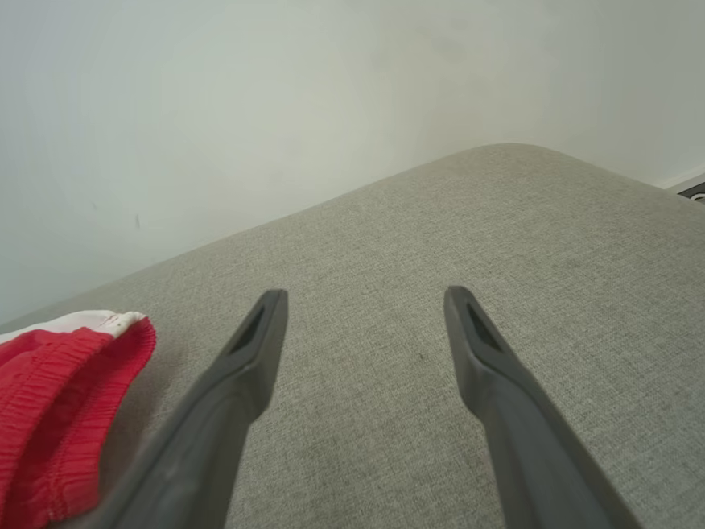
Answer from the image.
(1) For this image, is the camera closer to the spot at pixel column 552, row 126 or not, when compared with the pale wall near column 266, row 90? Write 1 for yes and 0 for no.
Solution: 0
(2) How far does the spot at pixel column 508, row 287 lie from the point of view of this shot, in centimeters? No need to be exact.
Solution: 22 cm.
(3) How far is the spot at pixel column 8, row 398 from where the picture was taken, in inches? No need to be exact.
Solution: 6 in.
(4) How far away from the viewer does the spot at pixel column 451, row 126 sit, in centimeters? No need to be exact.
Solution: 55 cm.
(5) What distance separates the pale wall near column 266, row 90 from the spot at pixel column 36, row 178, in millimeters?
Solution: 280 mm.
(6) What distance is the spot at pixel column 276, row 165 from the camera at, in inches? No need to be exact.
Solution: 21 in.
